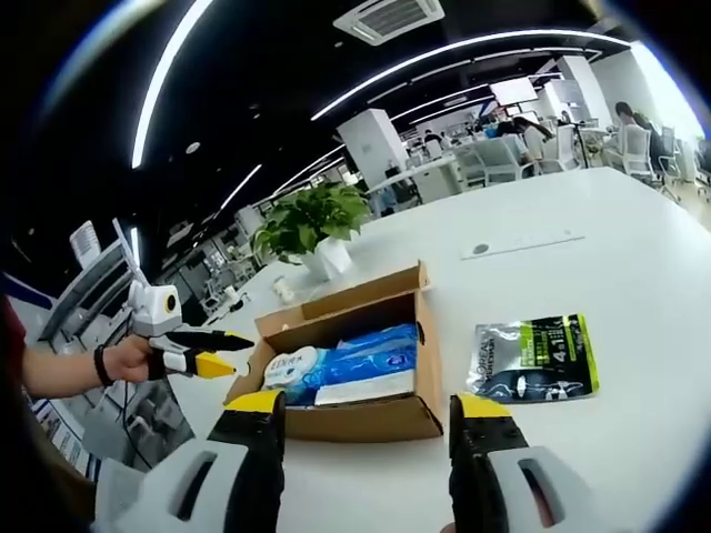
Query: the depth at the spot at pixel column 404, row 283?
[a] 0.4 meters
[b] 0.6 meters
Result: a
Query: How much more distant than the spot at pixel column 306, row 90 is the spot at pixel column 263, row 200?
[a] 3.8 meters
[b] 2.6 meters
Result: b
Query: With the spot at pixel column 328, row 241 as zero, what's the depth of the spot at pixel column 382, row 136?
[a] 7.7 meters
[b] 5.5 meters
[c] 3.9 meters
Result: c
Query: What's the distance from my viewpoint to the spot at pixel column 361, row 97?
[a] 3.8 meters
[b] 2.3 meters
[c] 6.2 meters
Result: a
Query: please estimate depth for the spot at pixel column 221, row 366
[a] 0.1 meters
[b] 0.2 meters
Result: b
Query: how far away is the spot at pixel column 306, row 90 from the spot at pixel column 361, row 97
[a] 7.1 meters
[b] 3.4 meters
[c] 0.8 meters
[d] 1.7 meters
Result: d
